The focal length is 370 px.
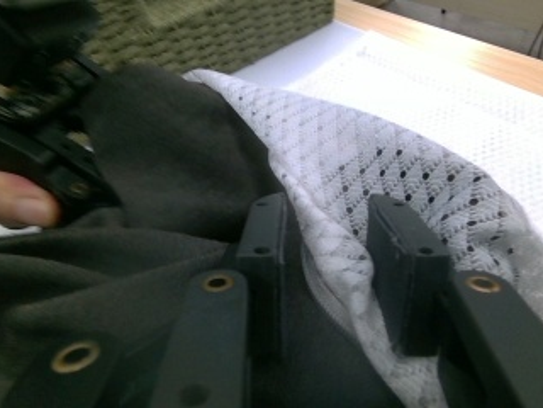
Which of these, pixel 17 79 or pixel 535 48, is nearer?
pixel 17 79

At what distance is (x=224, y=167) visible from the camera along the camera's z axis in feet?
0.50

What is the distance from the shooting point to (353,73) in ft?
1.20

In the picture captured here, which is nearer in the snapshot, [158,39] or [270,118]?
[270,118]

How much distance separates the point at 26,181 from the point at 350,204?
5.14 inches

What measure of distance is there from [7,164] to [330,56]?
1.086 ft

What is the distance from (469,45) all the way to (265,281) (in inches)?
17.65

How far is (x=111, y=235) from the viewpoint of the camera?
0.12m

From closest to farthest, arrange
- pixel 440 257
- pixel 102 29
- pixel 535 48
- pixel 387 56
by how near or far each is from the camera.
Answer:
pixel 440 257 < pixel 102 29 < pixel 387 56 < pixel 535 48

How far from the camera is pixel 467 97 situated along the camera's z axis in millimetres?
319

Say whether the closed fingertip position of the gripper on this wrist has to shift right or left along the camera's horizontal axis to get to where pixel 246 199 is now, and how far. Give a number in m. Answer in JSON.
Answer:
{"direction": "left", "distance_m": 0.026}

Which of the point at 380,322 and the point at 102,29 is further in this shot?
the point at 102,29

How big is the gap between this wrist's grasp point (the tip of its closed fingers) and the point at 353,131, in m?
0.05

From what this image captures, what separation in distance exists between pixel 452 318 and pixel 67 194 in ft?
0.49

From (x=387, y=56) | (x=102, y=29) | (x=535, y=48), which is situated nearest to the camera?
(x=102, y=29)

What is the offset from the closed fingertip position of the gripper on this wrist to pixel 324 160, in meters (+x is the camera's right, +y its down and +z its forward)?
(0.005, -0.023, 0.032)

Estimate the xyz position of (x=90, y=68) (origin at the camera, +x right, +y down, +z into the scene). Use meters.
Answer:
(-0.087, -0.065, 0.183)

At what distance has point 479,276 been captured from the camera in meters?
0.07

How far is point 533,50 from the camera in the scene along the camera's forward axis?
121.9 cm

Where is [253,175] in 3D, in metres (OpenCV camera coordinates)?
(-0.007, -0.012, 0.161)

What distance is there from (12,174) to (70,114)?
0.04 metres

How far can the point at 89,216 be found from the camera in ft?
0.51

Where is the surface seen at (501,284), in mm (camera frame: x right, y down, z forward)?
(43, 15, 67)

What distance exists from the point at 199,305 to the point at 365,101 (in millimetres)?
309

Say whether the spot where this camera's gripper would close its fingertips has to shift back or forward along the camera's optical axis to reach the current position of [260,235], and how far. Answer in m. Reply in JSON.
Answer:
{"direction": "back", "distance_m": 0.027}

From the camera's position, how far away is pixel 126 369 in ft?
0.20

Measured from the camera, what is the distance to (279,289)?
3.03 inches
